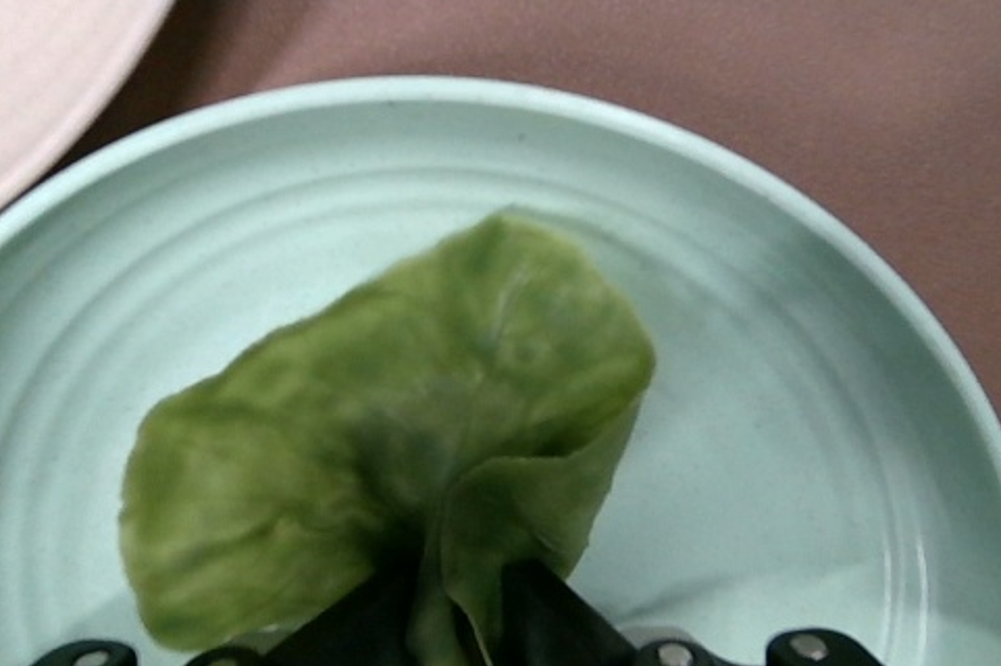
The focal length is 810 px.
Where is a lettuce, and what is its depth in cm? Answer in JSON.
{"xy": [394, 450], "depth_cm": 13.2}
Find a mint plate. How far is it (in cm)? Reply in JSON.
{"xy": [831, 408], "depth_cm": 13.8}
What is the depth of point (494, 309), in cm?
12.8
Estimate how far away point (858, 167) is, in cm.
13.2
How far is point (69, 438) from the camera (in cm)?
13.0
